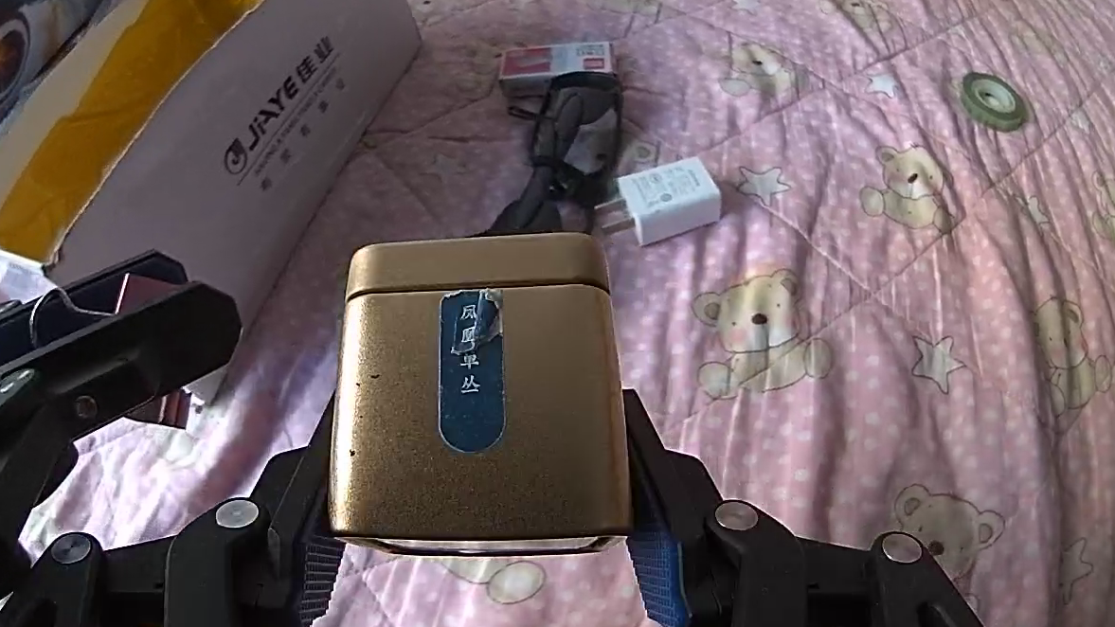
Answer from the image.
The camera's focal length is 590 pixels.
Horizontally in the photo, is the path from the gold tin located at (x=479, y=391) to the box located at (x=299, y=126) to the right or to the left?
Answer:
left
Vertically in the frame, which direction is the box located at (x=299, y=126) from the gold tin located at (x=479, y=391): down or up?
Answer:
up
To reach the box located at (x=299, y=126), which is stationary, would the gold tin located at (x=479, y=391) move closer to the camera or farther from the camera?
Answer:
farther
